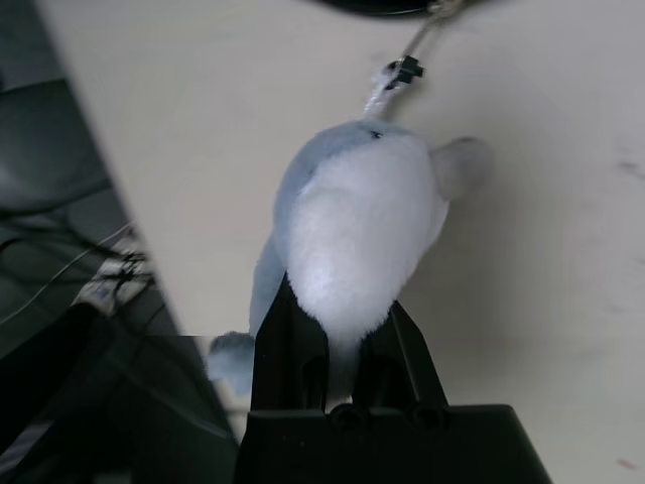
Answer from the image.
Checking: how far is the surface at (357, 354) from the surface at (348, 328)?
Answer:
0.8 cm.
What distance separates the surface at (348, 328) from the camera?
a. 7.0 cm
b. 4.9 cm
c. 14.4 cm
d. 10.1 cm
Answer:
d. 10.1 cm
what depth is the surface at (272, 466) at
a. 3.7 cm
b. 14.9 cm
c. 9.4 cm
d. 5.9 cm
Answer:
d. 5.9 cm
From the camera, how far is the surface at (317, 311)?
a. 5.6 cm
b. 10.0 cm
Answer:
b. 10.0 cm
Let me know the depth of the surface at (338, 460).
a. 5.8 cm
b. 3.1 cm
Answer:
a. 5.8 cm
